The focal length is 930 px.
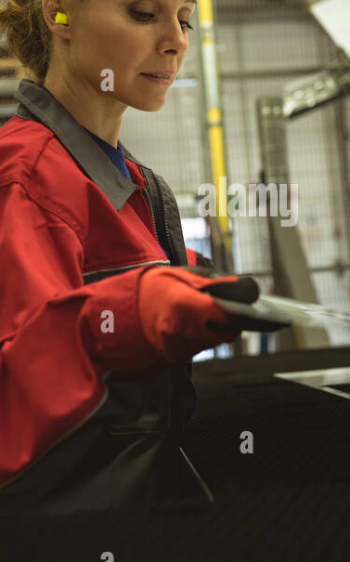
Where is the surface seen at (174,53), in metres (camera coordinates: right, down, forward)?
(0.00, -0.13, 0.52)

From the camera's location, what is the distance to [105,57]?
1.72 ft

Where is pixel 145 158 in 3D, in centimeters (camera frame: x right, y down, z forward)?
(-3, -15, 111)

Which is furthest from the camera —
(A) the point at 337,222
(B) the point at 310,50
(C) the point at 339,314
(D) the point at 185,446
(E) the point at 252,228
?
(A) the point at 337,222

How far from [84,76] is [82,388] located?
226mm

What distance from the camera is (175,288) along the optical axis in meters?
0.35

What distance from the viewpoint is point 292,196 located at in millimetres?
3867

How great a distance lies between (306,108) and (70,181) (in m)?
3.11

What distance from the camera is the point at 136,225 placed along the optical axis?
1.75 feet

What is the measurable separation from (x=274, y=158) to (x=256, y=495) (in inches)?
124

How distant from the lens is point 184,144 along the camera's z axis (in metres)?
3.82

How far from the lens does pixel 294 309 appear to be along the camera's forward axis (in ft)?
2.57

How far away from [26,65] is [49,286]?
9.6 inches

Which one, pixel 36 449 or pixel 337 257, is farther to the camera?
pixel 337 257

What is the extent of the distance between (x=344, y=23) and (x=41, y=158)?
2.83 meters

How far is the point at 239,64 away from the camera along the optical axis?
5.82 metres

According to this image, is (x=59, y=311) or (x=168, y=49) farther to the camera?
(x=168, y=49)

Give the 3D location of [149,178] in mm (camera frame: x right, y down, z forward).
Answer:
(-17, -69, 630)

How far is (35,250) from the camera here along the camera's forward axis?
0.43m

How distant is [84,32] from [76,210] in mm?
128

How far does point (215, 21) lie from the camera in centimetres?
394

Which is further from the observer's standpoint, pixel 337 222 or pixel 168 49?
pixel 337 222

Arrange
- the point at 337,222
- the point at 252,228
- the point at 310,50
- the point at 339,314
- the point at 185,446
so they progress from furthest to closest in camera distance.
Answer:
the point at 337,222
the point at 310,50
the point at 252,228
the point at 339,314
the point at 185,446
